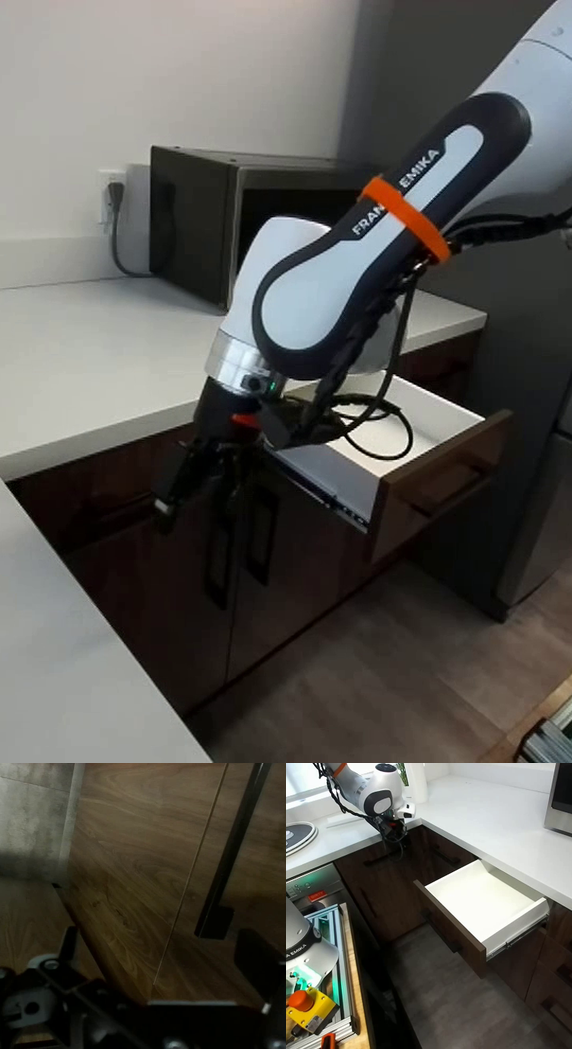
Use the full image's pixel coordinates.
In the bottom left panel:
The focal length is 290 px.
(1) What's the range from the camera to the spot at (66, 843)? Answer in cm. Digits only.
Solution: 96.8
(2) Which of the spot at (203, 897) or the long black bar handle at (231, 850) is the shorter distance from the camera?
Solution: long black bar handle at (231, 850)
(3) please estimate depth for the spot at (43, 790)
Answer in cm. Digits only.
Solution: 87.1
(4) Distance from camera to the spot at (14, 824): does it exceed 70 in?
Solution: No
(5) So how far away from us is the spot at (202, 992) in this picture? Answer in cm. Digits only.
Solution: 35.4
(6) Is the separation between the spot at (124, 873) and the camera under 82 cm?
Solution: Yes
